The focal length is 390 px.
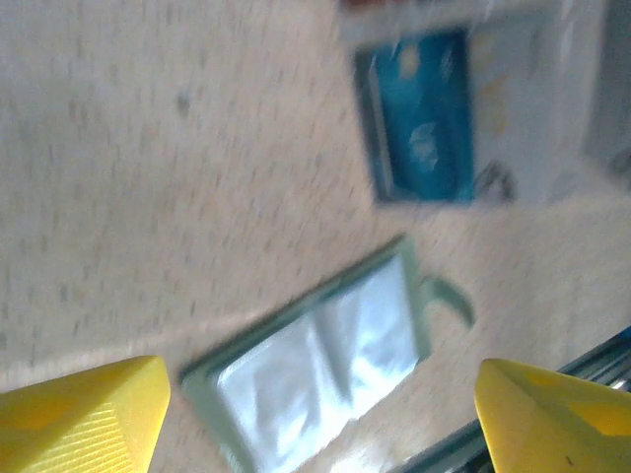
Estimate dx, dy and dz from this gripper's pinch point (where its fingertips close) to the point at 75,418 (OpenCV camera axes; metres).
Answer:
(-0.041, -0.004, -0.031)

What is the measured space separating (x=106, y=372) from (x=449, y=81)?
17.7 cm

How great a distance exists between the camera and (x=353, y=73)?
197 millimetres

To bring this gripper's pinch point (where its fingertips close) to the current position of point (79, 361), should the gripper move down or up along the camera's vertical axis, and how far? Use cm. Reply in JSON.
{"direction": "down", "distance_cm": 2.0}

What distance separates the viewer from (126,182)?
0.156m

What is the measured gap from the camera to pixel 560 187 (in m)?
0.189

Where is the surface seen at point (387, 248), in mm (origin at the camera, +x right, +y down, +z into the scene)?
(46, 8, 246)

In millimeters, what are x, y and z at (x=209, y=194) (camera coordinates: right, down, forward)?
(-48, -19, 175)

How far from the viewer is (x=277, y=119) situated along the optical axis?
0.183 meters

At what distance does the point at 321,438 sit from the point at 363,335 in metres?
0.068

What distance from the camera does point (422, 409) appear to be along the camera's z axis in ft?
1.039

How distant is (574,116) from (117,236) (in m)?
0.210

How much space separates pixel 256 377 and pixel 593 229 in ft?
1.278

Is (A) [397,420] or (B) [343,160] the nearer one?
(B) [343,160]

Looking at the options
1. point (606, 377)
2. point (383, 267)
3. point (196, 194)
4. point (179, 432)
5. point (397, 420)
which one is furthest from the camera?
point (606, 377)

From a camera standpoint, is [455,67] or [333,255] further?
[333,255]

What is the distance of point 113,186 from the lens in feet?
0.504

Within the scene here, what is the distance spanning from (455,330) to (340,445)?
0.126 meters

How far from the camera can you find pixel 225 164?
6.90 inches

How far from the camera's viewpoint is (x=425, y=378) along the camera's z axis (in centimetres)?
30.7

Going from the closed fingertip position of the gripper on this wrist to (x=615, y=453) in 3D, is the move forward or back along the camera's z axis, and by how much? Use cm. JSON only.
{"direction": "back", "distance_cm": 4.0}

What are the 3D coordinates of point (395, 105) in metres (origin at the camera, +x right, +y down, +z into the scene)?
(0.041, -0.066, 0.194)

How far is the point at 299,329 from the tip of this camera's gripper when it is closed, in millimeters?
125

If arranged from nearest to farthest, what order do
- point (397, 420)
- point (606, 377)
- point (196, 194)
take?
point (196, 194) → point (397, 420) → point (606, 377)

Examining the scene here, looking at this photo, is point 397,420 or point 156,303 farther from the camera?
point 397,420

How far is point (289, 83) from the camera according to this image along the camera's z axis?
18.1 cm

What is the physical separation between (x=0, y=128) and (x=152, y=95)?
5.2 cm
